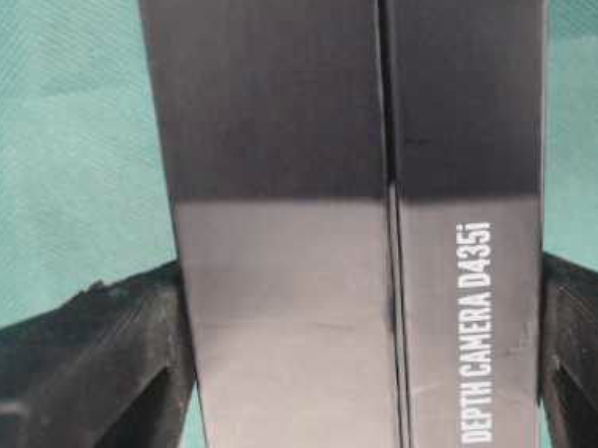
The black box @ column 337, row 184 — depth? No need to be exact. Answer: From where the picture was taken, the black box @ column 337, row 184 is about 13 cm away.
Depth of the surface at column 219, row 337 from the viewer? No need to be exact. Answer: In camera coordinates, the surface at column 219, row 337 has a depth of 14 cm.
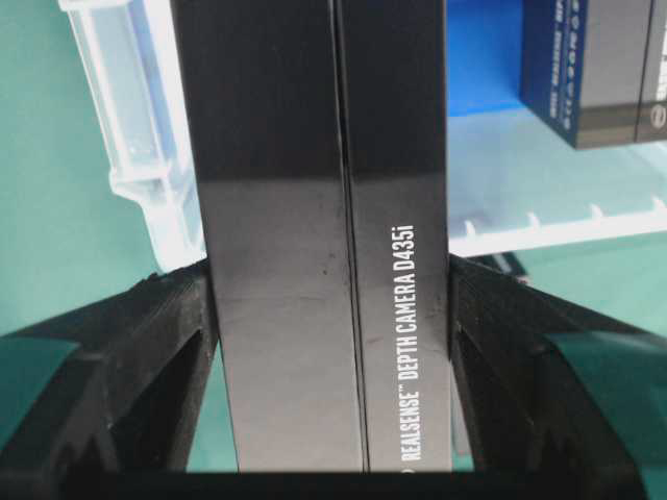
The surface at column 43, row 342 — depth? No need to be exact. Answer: From where the picture was taken, the surface at column 43, row 342 is about 10 cm away.
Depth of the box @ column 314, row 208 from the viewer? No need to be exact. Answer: In camera coordinates, the box @ column 314, row 208 has a depth of 14 cm.
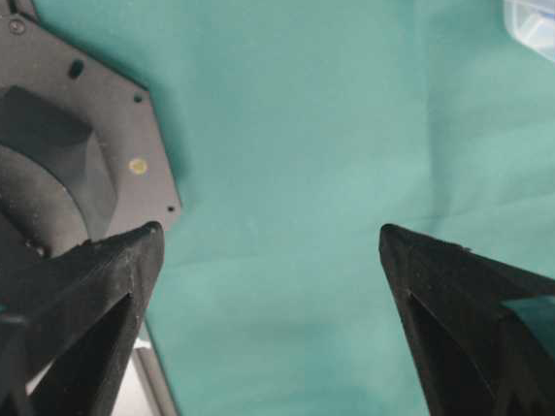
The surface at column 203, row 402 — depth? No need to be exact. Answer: From where the picture was taken, the surface at column 203, row 402 is about 53 cm away.
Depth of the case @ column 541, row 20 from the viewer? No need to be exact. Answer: In camera coordinates, the case @ column 541, row 20 has a depth of 35 cm.
